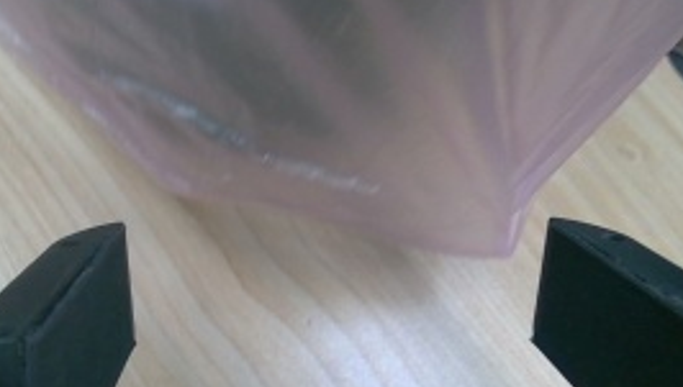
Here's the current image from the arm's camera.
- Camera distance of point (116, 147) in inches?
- 7.4 inches.
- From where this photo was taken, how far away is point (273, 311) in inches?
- 7.2 inches.
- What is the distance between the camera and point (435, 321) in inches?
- 7.9 inches.
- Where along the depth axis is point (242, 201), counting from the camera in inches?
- 7.7 inches.
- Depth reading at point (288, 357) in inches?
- 7.0 inches.
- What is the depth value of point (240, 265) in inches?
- 7.3 inches.
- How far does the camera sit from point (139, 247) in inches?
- 7.0 inches.
